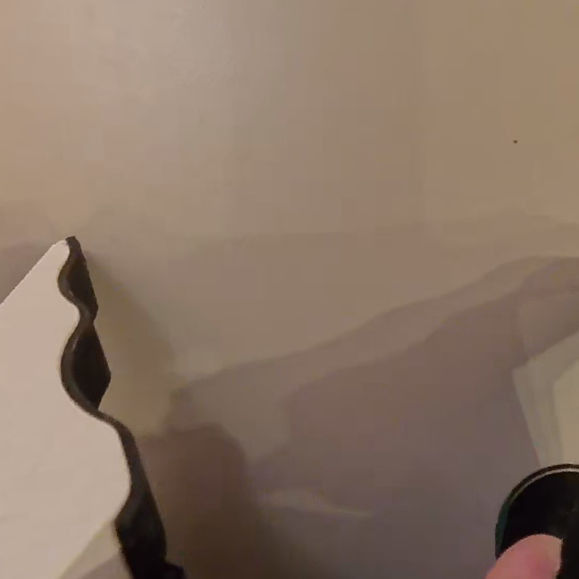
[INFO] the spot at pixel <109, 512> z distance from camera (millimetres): 71
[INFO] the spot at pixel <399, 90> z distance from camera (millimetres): 147
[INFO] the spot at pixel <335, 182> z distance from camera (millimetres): 147
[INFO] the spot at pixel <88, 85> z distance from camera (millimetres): 157
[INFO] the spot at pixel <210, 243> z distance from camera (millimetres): 148
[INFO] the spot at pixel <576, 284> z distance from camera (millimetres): 137
